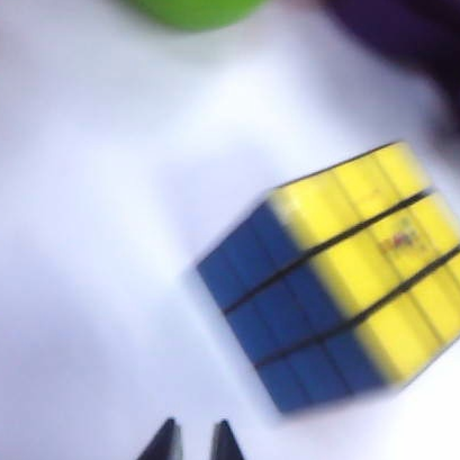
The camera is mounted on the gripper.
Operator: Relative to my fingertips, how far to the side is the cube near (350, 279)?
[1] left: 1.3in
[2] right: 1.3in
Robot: [2]
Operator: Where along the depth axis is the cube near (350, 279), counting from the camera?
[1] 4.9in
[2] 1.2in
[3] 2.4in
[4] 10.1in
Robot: [1]
